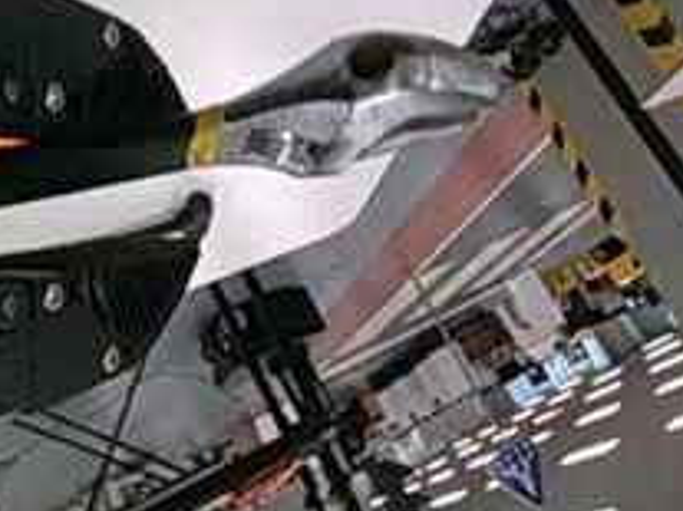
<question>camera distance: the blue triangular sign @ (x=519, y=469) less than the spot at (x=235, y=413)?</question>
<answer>Yes</answer>
